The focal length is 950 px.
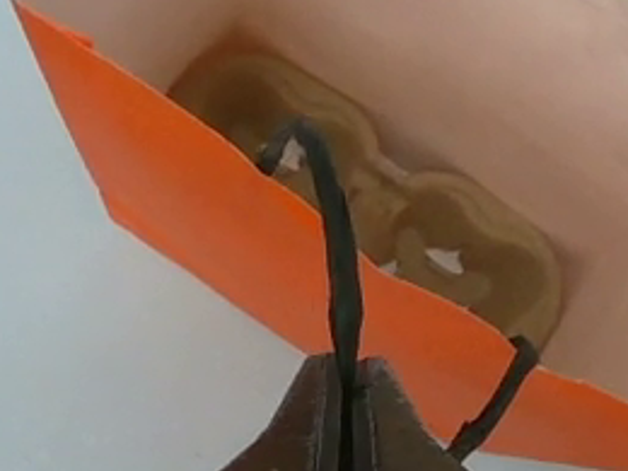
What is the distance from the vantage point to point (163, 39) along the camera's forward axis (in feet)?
1.210

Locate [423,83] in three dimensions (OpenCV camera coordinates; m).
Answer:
(0.046, -0.063, 0.396)

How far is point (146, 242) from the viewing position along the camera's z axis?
473 millimetres

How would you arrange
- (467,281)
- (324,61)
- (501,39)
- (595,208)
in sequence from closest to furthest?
(501,39), (595,208), (324,61), (467,281)

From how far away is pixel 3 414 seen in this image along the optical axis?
453 mm

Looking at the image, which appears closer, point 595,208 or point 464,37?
point 464,37

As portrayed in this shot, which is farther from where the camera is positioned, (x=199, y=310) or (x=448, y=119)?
(x=199, y=310)

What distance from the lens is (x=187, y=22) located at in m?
0.382

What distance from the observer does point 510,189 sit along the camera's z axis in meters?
0.432

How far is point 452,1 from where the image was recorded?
1.096 feet

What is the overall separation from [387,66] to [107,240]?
0.557 ft

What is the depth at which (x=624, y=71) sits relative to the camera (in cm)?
30.9

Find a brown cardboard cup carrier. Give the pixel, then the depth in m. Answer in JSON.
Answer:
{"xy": [406, 213], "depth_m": 0.462}

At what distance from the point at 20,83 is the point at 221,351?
0.555 ft

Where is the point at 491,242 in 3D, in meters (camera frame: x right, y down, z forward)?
(0.086, 0.004, 0.457)

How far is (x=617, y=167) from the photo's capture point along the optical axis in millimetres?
353

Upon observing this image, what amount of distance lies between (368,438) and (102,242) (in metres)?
0.386

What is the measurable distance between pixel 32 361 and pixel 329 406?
1.219ft
